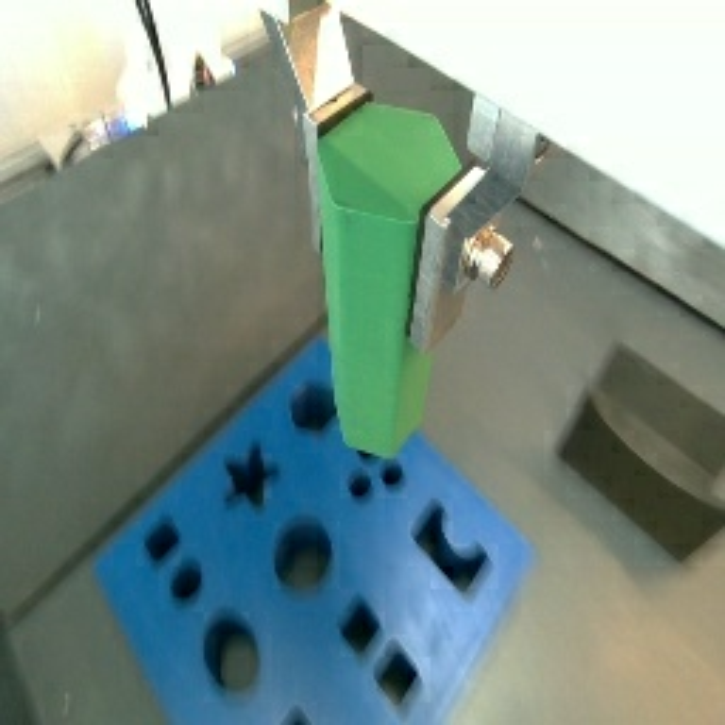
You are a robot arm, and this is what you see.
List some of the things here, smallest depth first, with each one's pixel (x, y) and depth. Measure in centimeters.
- blue shape sorting board: [287, 573], 35.2 cm
- gray block: [644, 440], 38.1 cm

